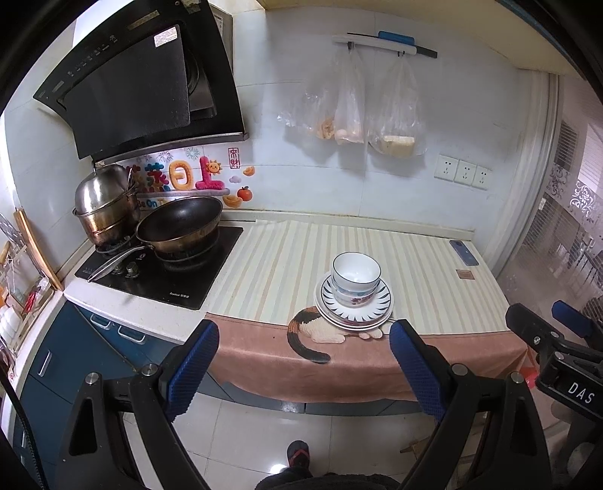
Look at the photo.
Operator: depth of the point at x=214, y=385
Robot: Approximately 81 centimetres
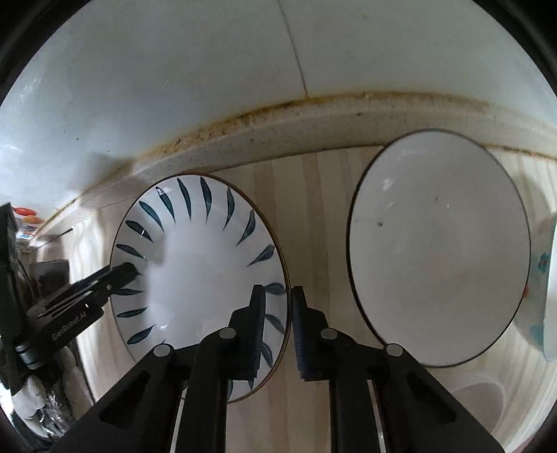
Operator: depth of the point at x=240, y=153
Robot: Approximately 16 centimetres
